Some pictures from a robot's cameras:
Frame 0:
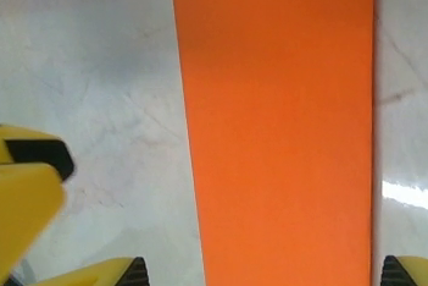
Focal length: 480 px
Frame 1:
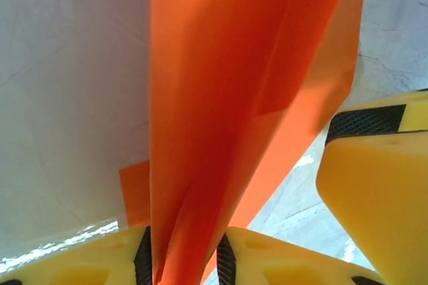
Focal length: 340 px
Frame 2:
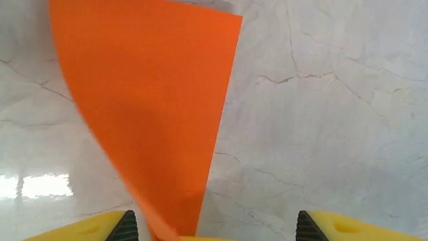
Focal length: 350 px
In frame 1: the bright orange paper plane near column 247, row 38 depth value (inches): 3.4
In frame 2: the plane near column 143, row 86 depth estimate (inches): 6.3
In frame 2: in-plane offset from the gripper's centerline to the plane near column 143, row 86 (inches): 1.3 to the left; 0.2 up
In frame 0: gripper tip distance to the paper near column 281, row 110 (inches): 3.3
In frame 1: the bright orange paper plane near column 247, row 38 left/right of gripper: right
